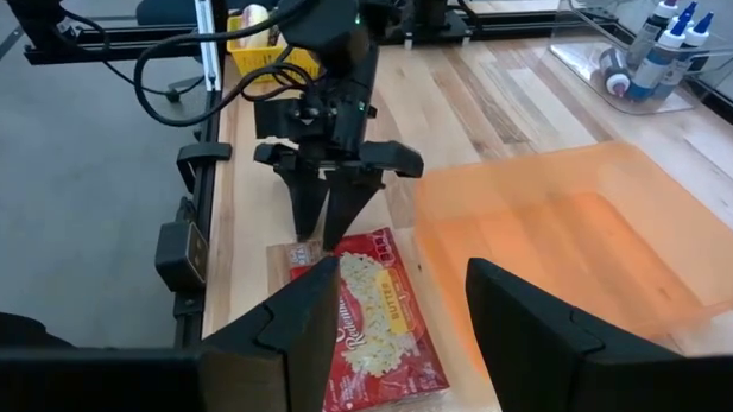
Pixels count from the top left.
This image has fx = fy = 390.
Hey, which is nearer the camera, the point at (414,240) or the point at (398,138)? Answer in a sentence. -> The nearer one is the point at (414,240).
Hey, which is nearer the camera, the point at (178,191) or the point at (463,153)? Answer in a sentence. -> The nearer one is the point at (463,153).
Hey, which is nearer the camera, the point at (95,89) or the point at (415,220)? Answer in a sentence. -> The nearer one is the point at (415,220).
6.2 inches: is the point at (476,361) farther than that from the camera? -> yes
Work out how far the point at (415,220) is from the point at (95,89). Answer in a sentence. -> That's roughly 92.7 inches.
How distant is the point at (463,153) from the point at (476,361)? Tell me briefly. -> About 10.5 inches apart.
